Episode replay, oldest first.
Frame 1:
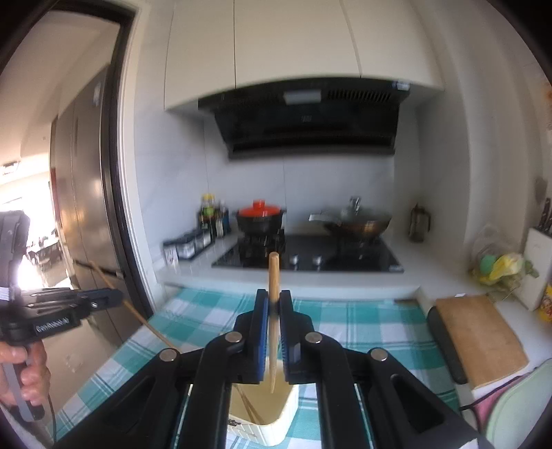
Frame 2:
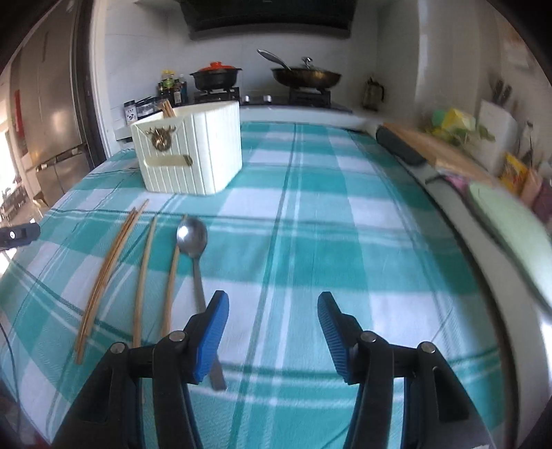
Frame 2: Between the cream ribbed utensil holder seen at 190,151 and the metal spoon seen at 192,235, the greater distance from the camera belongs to the cream ribbed utensil holder.
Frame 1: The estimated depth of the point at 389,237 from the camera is 1016 mm.
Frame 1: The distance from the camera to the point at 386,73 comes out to 537 mm.
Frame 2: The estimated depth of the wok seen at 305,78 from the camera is 673 mm.
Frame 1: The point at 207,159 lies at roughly 1214 mm from the camera.
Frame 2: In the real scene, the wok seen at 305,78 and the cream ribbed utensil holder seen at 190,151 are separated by 719 mm, point to point.
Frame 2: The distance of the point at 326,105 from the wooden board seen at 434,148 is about 576 mm.
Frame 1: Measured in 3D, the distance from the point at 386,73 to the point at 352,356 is 921 mm.
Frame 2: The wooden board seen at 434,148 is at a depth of 336 mm.
